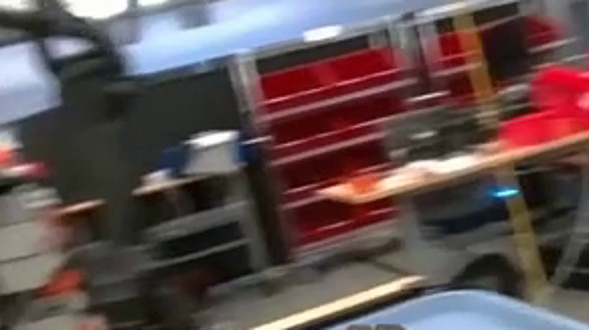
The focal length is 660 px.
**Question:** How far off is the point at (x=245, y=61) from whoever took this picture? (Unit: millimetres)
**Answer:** 4294 mm

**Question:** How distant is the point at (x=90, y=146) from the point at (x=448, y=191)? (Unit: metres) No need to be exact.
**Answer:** 2.78 m

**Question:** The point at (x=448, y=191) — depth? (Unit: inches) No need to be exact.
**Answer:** 131 in

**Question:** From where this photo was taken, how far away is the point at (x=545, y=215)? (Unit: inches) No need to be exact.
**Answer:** 147 in

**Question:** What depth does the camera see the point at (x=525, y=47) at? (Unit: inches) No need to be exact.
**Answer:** 160 in

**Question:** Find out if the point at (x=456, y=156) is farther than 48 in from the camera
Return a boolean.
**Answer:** True

